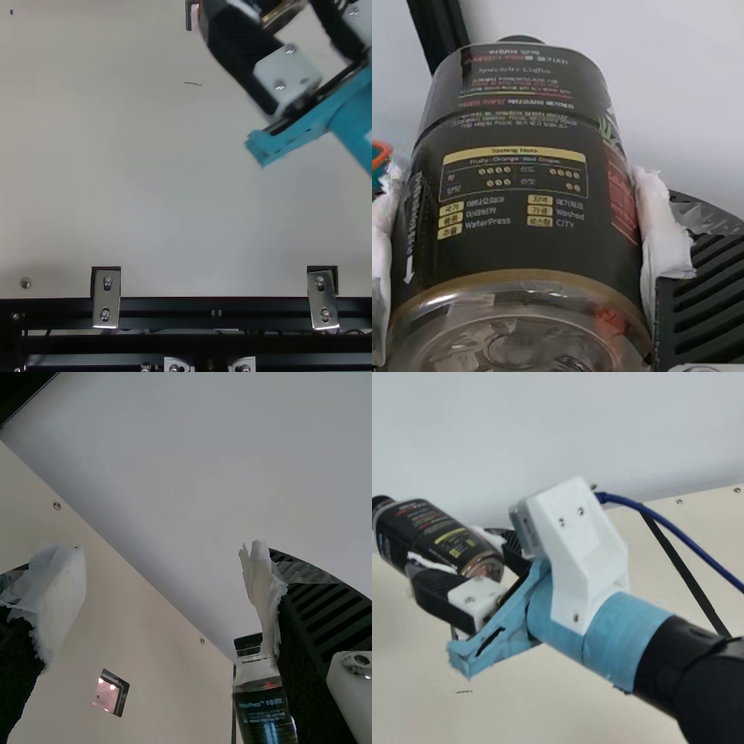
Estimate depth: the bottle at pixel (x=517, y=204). About 98 millimeters.
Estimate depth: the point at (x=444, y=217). About 99 millimeters.
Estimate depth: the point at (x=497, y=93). About 123 millimeters.
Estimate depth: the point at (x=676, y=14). About 457 millimeters.
